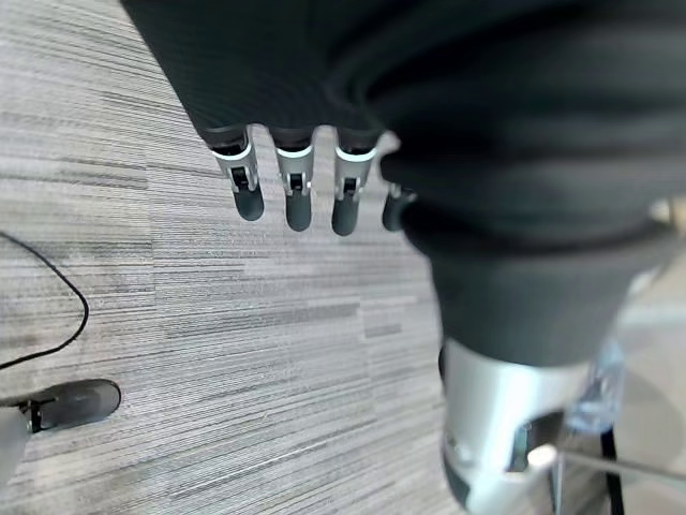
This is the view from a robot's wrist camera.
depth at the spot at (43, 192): 19.4 in
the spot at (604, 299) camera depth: 2.4 in
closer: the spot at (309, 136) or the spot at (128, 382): the spot at (309, 136)
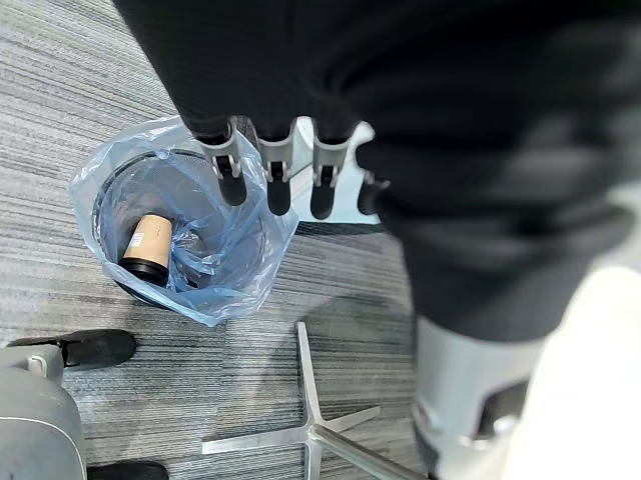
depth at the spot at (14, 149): 21.0 in
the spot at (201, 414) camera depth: 23.7 in
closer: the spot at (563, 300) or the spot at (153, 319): the spot at (563, 300)
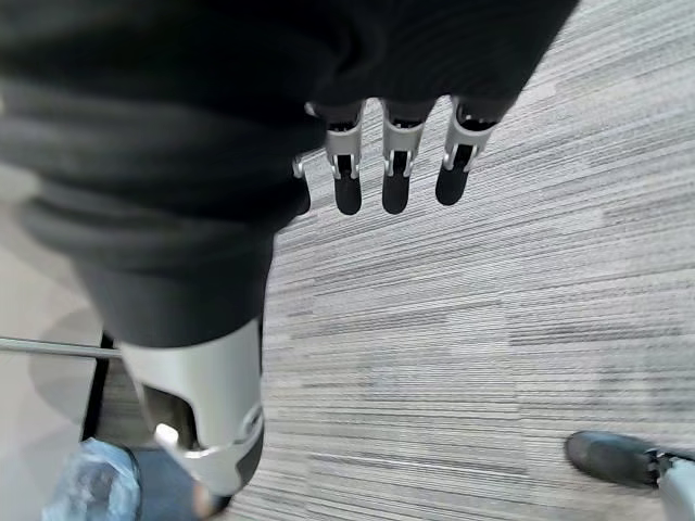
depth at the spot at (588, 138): 23.4 in
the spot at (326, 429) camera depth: 29.1 in
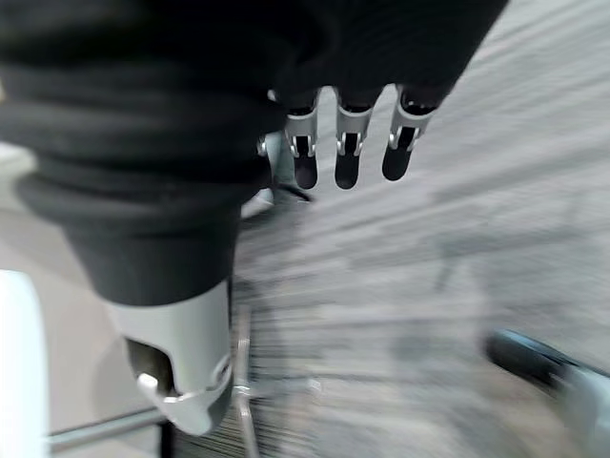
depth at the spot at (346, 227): 30.2 in
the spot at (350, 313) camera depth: 28.4 in
